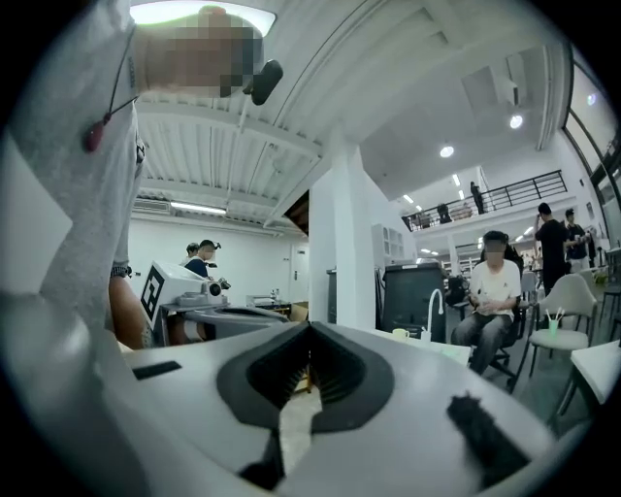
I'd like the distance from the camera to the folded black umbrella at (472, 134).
This photo doesn't show any folded black umbrella.
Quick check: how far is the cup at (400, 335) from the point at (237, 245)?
The point at (237, 245) lies at a distance from the cup at (400, 335) of about 4.02 m.
